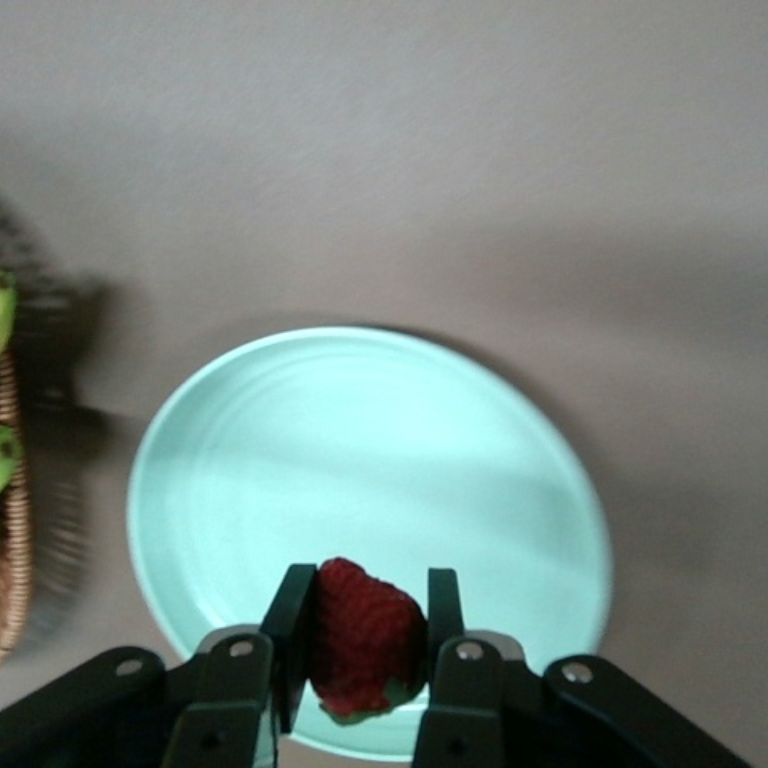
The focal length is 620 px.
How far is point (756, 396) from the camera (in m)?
0.23
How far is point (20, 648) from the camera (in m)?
0.34
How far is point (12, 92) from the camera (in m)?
0.25
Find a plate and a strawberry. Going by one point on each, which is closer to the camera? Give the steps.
Plate: at (277, 464), depth ≈ 26.9 cm
Strawberry: at (367, 637), depth ≈ 13.6 cm
Compare the depths: 13.6 < 26.9
Closer: strawberry
